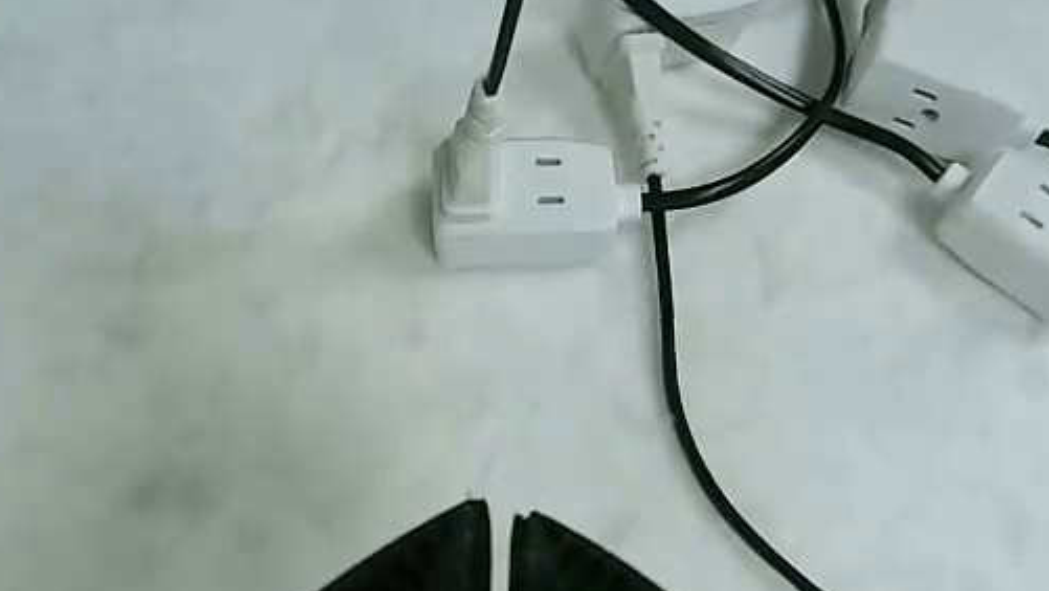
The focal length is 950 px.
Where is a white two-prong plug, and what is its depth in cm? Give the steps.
Location: (520, 204)
Endpoints: (435, 159), (607, 249)
Size in the image = √((607 - 435)² + (249 - 159)²) = 194 px
True size ≈ 5.3 cm
Distance = focal length · true size / size in the image = 950 · 5.3 / 194 = 26.0 cm
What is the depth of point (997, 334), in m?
0.27
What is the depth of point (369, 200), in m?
0.28
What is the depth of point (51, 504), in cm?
23.4
